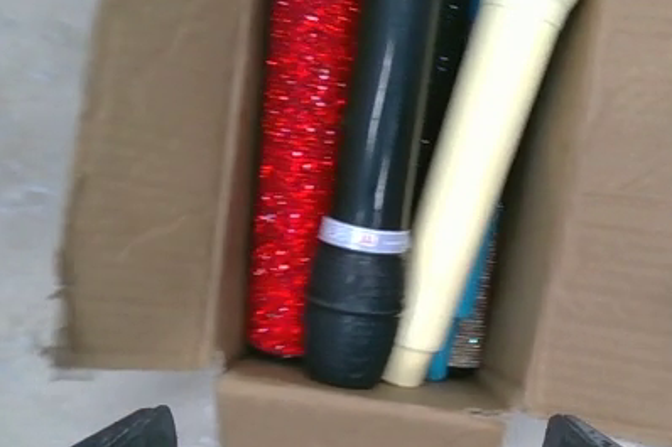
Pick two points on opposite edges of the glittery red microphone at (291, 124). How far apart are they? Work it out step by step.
Real size: about 3.6 cm
Endpoints: (260, 122), (340, 128)
Size in the image = sqrt((340 - 260)^2 + (128 - 122)^2) = 80 px
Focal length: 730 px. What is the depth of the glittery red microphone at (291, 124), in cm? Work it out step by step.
Depth = focal length * real size / size in the image = 730 * 3.6 / 80 = 32.9 cm
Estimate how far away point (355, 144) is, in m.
0.29
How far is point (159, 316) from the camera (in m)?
0.28
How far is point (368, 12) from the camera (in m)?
0.28
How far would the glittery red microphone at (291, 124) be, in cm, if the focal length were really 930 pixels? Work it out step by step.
Depth = focal length * real size / size in the image = 930 * 3.6 / 80 = 41.9 cm
